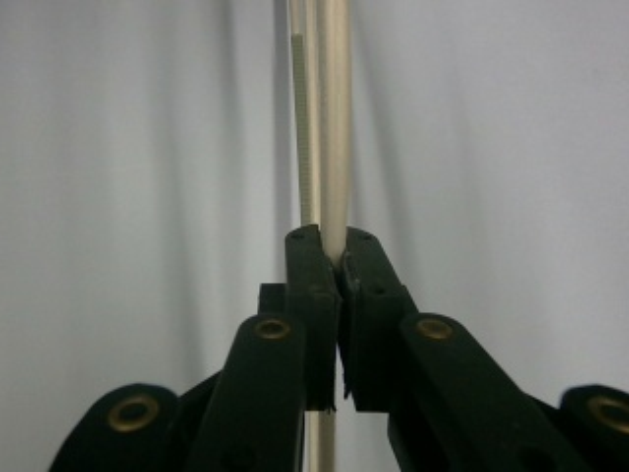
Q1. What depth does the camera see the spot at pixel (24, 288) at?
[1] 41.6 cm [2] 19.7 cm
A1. [2] 19.7 cm

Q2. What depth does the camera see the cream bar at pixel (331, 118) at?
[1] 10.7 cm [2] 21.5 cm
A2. [1] 10.7 cm

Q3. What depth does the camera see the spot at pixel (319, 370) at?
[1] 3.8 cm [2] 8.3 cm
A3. [2] 8.3 cm

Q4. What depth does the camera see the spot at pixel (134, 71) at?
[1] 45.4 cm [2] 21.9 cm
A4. [2] 21.9 cm

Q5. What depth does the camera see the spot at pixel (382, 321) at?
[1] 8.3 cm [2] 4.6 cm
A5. [1] 8.3 cm

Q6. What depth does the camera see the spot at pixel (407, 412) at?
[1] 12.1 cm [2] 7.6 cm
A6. [2] 7.6 cm

